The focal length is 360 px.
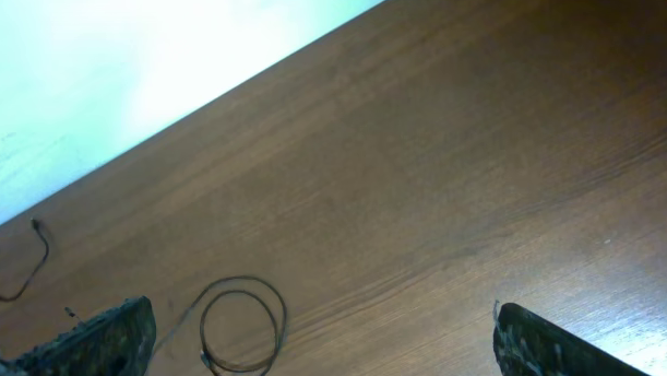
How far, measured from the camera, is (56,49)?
0.409 meters

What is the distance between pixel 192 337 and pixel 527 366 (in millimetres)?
532

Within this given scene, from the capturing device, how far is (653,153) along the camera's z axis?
0.467 m

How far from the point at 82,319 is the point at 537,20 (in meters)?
0.851

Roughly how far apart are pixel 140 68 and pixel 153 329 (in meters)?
0.493

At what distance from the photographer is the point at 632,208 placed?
455 mm

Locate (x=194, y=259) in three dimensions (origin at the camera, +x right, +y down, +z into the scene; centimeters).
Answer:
(-21.5, 11.1, 54.4)

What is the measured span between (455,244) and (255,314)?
297 millimetres

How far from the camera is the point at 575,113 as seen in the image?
0.497 meters

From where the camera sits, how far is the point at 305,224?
52.6cm

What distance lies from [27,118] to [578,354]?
24.65 inches

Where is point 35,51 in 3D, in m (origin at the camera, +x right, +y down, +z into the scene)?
(-0.345, -0.157, 0.400)

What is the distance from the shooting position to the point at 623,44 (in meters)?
0.509

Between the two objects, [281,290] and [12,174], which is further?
[12,174]

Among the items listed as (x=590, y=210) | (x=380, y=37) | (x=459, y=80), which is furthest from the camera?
(x=380, y=37)

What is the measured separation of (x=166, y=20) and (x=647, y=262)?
0.671 metres

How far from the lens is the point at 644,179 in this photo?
1.513 ft

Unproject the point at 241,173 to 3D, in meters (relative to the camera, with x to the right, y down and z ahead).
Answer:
(-0.147, -0.024, 0.565)

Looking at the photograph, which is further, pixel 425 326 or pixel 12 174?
pixel 12 174

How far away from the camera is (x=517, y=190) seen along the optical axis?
1.592ft

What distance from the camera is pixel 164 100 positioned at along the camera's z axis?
0.559 m

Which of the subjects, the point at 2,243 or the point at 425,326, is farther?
the point at 2,243

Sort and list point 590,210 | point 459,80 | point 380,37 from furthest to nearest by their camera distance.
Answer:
point 380,37 > point 459,80 > point 590,210
